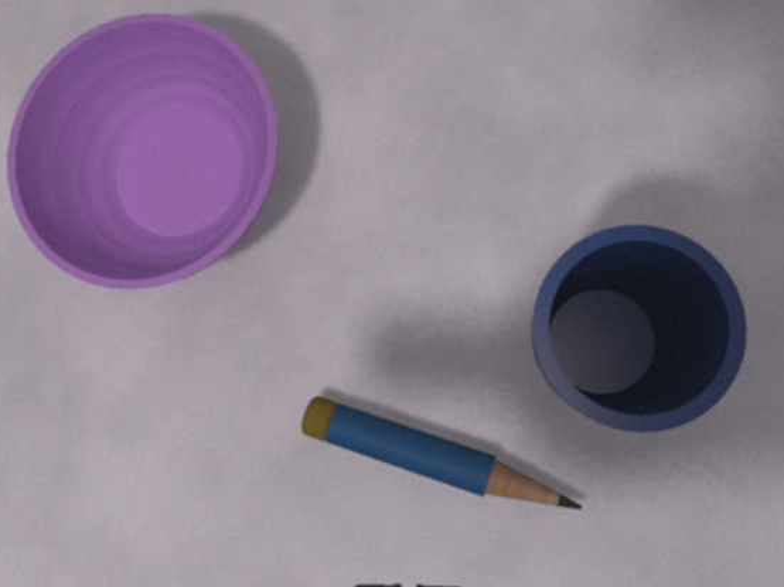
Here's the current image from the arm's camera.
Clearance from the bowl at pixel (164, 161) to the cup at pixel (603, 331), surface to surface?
91 mm
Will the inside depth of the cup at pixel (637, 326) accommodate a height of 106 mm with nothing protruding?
no
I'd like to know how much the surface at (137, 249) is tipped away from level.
45°
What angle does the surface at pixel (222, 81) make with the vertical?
37°
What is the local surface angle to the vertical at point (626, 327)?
90°
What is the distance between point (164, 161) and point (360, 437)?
123 mm
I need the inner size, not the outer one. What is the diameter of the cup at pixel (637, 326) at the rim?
40 mm
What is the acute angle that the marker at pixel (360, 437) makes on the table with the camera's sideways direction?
18°
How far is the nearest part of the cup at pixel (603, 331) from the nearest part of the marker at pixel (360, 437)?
28 mm
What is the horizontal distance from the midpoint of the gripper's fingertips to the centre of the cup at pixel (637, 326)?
72 mm
